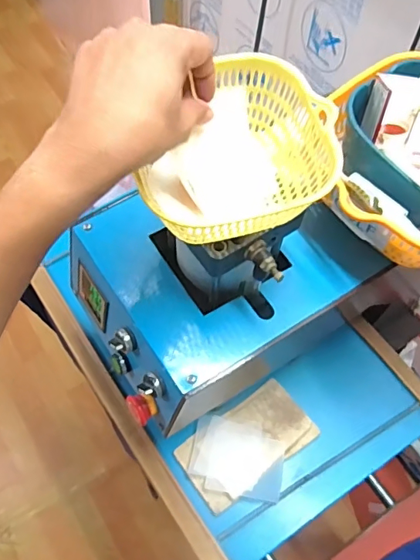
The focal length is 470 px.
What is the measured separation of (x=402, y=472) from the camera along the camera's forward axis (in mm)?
1354

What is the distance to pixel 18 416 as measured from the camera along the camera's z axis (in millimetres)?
1499

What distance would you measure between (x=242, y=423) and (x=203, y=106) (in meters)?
0.424

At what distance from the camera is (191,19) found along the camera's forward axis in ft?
4.422

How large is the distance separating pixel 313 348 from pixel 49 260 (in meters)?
0.446

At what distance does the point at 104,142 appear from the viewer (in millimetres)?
297

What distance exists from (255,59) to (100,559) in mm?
1374

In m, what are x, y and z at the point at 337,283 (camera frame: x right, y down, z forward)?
(0.139, 0.009, 0.538)

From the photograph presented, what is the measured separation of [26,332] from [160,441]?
44.56 inches

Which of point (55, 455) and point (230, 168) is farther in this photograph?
point (55, 455)

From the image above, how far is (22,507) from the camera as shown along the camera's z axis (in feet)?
4.441

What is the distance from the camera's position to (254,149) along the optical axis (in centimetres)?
47.1

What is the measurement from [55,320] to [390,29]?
723mm

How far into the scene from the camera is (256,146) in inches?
18.59

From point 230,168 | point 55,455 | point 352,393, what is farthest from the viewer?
point 55,455

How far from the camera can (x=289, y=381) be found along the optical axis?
0.687 meters

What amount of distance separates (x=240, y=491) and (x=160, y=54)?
1.669 ft

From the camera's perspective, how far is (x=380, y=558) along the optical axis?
2.190ft

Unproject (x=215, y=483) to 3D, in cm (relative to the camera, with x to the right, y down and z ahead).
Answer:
(0.6, 27.3, 60.2)

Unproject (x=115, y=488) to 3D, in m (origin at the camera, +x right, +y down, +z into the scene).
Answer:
(-0.294, 0.648, 1.380)

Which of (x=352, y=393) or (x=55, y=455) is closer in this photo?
(x=352, y=393)

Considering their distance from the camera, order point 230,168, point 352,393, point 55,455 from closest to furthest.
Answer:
1. point 230,168
2. point 352,393
3. point 55,455
